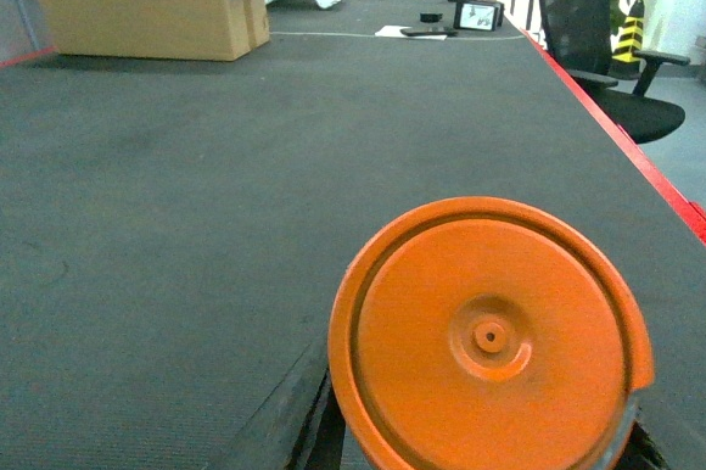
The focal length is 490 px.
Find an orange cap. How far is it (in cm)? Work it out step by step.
Position in the image: (491, 352)
Edges: (329, 351), (649, 344)
Size in pixels = √((649 - 329)² + (351 - 344)²) = 320 px
Real size ≈ 4.5 cm
Depth = focal length · real size / size in pixels = 490 · 4.5 / 320 = 6.9 cm
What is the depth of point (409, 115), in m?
0.869
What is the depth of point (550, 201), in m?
0.608
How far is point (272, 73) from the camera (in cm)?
107.4
